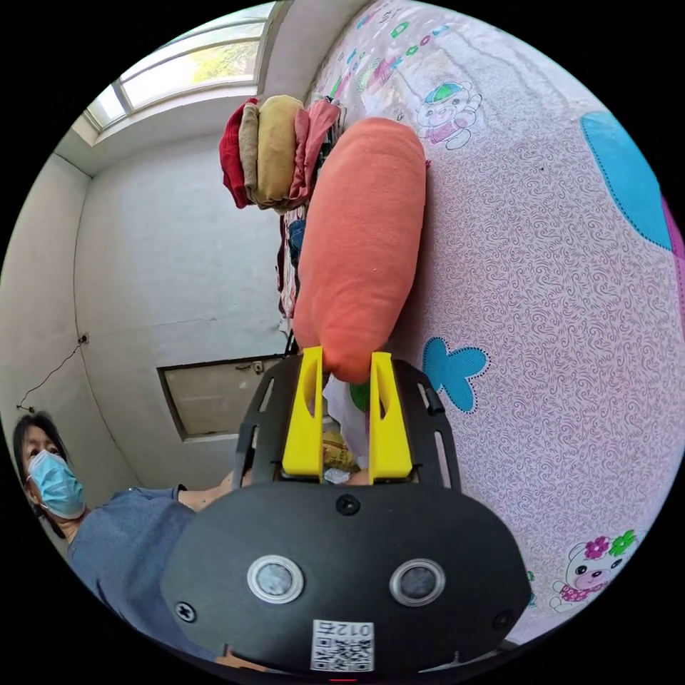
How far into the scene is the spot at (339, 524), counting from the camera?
approximately 1.6 in
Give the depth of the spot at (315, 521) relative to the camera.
approximately 1.6 in
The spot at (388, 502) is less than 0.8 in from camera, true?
nope
